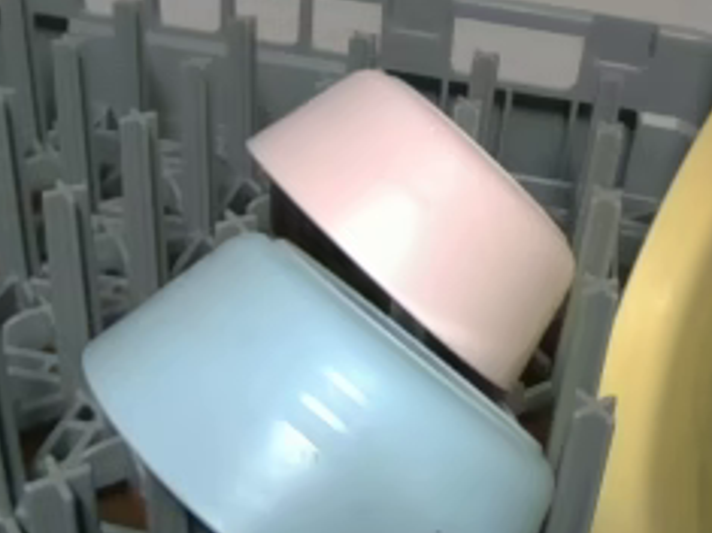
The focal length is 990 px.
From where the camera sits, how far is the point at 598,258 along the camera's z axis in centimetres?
31.6

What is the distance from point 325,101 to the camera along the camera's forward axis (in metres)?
0.309

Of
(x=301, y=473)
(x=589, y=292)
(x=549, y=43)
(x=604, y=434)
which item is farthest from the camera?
(x=549, y=43)

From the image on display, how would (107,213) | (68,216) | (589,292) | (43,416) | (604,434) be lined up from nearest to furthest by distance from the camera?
(604,434) → (589,292) → (68,216) → (43,416) → (107,213)

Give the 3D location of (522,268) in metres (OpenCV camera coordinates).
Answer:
(0.051, 0.000, 0.296)

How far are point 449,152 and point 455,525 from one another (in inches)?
4.93

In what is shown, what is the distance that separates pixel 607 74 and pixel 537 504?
0.918 feet

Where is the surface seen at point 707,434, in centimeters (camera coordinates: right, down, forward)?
(10.5, 5.0, 28.8)

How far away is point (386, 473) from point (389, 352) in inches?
0.97

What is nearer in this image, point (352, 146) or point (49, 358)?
point (352, 146)

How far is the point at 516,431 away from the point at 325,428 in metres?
0.049

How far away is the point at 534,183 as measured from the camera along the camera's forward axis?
46.7 cm

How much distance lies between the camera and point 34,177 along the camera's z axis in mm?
456

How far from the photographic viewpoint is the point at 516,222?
0.296m

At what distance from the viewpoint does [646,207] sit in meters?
0.463

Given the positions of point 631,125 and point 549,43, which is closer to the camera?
point 631,125

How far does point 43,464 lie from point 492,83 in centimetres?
25.2

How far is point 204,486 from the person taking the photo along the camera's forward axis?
7.40 inches

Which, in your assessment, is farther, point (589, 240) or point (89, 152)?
point (89, 152)

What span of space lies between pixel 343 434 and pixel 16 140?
22.9cm

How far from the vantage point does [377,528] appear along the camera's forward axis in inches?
7.47

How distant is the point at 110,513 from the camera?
11.88 inches

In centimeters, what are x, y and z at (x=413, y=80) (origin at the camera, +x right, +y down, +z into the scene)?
(2.8, -8.7, 45.9)
